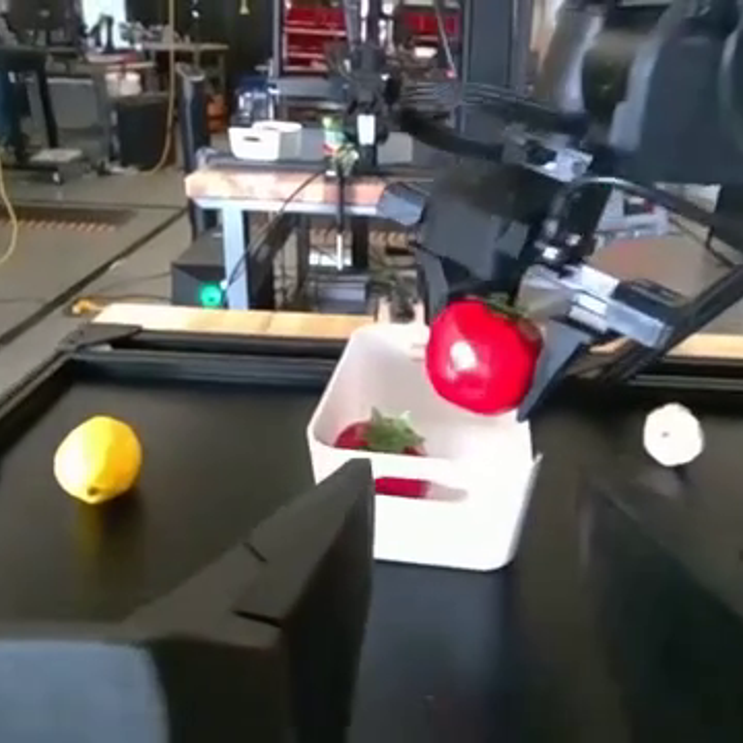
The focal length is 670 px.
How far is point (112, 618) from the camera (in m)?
0.362
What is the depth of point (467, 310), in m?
0.356
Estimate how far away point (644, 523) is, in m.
0.080
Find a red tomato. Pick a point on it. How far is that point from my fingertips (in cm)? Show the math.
Where the fingertips would meet: pixel (483, 493), depth ≈ 11.0 cm
Red tomato: pixel (477, 356), depth ≈ 34.8 cm
Ahead = object depth − fingertip depth = 34.8 − 11.0 = 23.8 cm
Right of the fingertips ≈ 1.9 cm
Down from the fingertips ≈ -3.0 cm
Total distance = √(ahead² + right² + down²) = √(23.8² + 1.9² + (-3.0)²) = 24.1 cm
